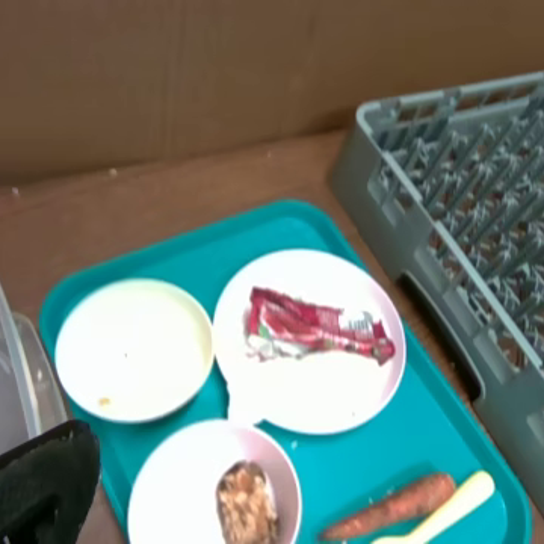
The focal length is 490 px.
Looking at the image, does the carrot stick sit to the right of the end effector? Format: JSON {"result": true}
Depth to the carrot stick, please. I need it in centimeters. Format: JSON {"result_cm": 40.8}
